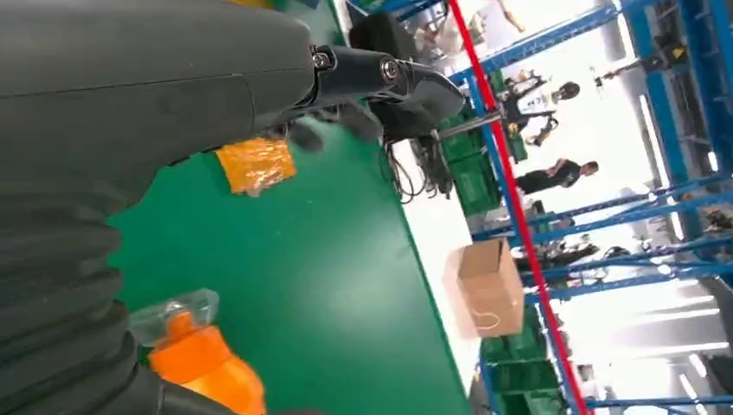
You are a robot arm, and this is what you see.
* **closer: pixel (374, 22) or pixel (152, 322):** Pixel (152, 322)
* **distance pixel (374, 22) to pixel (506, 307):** 81.9 cm
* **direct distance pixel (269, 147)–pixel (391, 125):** 41.2 cm
